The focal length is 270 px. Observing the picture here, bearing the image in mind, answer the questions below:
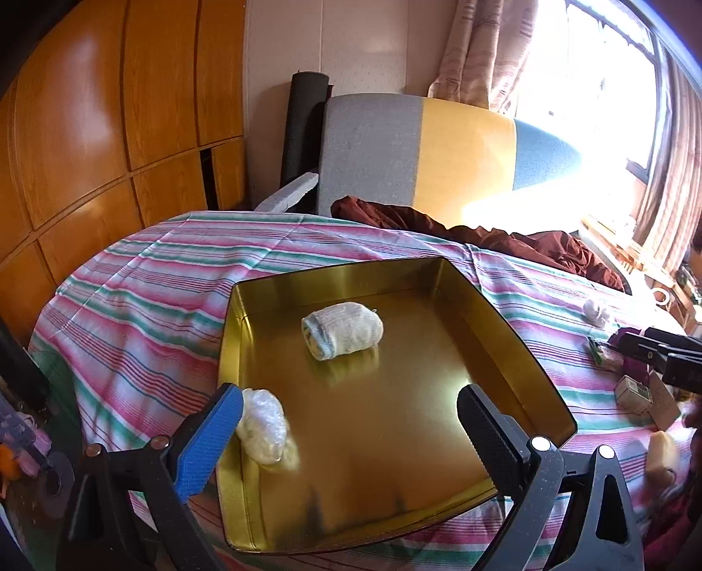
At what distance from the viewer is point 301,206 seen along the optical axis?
1048 mm

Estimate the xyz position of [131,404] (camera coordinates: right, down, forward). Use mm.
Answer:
(-237, 105, 207)

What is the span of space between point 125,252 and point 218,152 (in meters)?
0.741

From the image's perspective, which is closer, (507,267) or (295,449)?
(295,449)

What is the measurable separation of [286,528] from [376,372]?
0.565ft

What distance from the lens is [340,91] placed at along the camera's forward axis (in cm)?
93.3

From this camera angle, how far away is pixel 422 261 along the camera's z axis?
0.340 m

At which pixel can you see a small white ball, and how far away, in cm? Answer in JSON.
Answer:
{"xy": [262, 425], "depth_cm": 18.1}

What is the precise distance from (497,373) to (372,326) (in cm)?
15.2

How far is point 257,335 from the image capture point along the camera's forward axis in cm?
30.0

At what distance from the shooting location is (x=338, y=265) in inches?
12.64

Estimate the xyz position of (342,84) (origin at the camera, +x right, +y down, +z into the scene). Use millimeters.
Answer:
(-34, -1015, 914)

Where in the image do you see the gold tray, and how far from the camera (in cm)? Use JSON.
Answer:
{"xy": [518, 347], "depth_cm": 23.2}

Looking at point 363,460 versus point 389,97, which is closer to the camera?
point 363,460

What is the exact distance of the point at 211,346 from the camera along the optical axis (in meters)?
0.285

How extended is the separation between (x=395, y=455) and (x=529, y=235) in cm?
73.6

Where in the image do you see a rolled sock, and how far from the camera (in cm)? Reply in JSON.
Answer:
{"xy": [342, 329], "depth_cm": 26.2}

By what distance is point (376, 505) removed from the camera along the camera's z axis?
0.166m

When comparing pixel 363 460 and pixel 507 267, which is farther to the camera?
pixel 507 267

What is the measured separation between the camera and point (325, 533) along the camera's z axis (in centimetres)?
14.7
